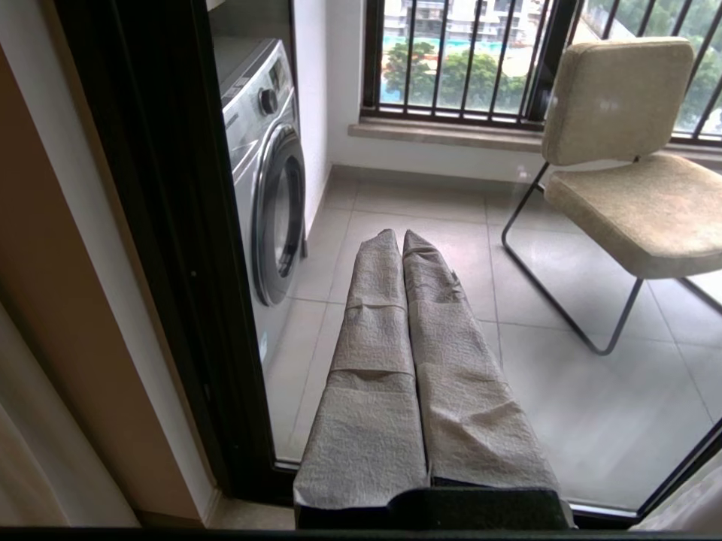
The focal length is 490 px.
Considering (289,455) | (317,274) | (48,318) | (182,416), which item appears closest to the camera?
(48,318)

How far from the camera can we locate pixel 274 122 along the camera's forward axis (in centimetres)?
112.4

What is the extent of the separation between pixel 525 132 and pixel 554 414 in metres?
1.16

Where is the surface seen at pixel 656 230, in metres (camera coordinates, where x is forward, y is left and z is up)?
(1.336, -0.807, 0.108)

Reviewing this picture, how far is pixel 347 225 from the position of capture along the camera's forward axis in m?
1.92

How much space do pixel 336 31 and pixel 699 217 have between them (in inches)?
52.08

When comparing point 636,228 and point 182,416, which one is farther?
point 636,228

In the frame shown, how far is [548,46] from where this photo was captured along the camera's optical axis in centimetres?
182.5

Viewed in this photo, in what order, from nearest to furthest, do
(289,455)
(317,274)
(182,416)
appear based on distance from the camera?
(182,416)
(289,455)
(317,274)

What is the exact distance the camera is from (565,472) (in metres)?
1.20

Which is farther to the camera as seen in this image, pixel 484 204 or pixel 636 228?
pixel 484 204

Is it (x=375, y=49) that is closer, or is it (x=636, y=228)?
(x=636, y=228)

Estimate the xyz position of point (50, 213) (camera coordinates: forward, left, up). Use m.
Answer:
(0.511, 0.324, 0.060)

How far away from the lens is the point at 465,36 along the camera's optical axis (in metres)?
1.84

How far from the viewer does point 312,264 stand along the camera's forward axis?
1.74 meters

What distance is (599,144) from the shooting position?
1.59 meters

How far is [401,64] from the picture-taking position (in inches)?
76.74

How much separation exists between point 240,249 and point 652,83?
1.44 meters

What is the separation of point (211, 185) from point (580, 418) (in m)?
1.18

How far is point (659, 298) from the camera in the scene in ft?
5.47

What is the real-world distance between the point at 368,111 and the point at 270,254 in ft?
3.79

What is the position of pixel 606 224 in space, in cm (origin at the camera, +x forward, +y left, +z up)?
(136.4, -68.5, 12.6)

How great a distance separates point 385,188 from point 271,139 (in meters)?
1.08
